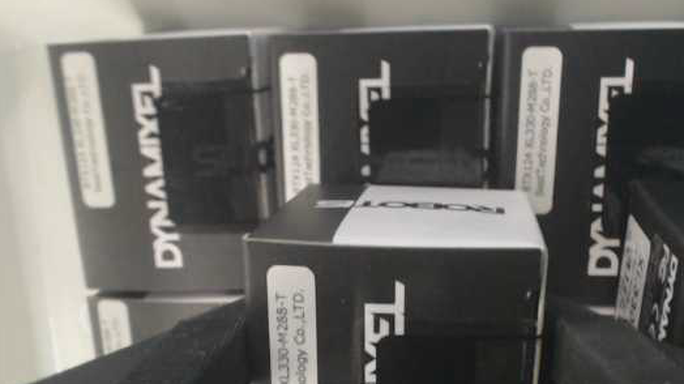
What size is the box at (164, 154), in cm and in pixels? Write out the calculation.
Physical size ~ 5.3 cm
Edges: (157, 36), (173, 290)
Apparent size = sqrt((173 - 157)**2 + (290 - 36)**2) = 255 px
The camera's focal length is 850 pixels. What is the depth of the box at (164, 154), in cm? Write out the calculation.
Depth = focal length * physical size / apparent size = 850 * 5.3 / 255 = 17.7 cm
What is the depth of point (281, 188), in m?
0.176
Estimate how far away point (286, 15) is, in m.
0.196
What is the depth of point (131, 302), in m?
0.188
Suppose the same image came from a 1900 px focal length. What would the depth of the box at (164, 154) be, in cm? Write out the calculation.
Depth = focal length * physical size / apparent size = 1900 * 5.3 / 255 = 39.5 cm
